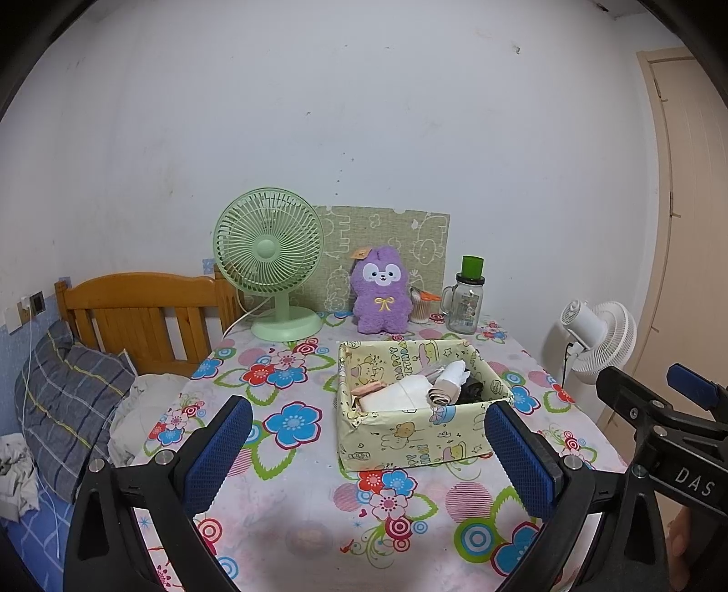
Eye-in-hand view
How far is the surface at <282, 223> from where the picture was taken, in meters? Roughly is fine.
Roughly 0.47 m
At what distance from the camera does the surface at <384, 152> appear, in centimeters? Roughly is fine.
Roughly 62 cm
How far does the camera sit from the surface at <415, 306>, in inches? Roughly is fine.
Roughly 27 in
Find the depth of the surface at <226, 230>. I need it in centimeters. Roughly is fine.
Roughly 46 cm
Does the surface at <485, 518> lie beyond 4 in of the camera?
Yes
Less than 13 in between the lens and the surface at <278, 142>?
No
